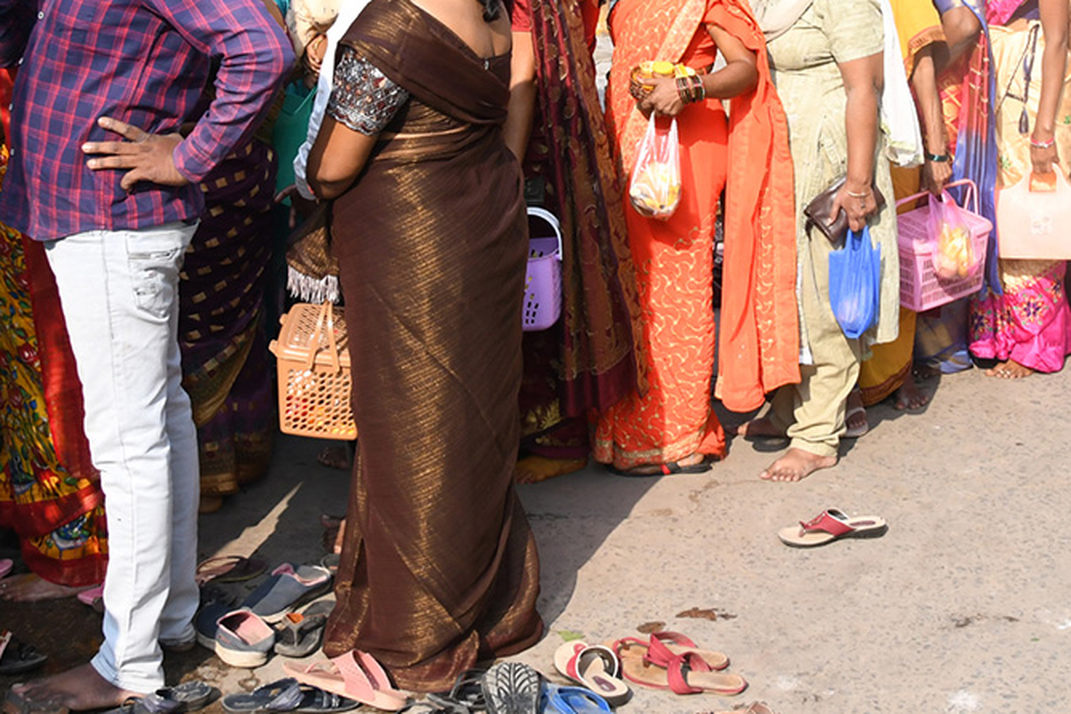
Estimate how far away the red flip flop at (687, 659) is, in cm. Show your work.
Edge pixels: (612, 647), (744, 678)
Physical span ≈ 30.7 cm
Span in pixels = √((744 - 612)² + (678 - 647)²) = 136 px
Focal length ≈ 1700 px
Depth = focal length × physical span / span in pixels = 1700 × 30.7 / 136 = 383.8 cm
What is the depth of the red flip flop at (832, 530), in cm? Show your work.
Edge pixels: (780, 538), (884, 519)
Physical span ≈ 28.5 cm
Span in pixels = √((884 - 780)² + (538 - 519)²) = 106 px
Depth = focal length × physical span / span in pixels = 1700 × 28.5 / 106 = 457.1 cm
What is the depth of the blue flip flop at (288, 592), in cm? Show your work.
Edge pixels: (249, 609), (325, 567)
Physical span ≈ 21.3 cm
Span in pixels = √((325 - 249)² + (609 - 567)²) = 87 px
Depth = focal length × physical span / span in pixels = 1700 × 21.3 / 87 = 416.2 cm
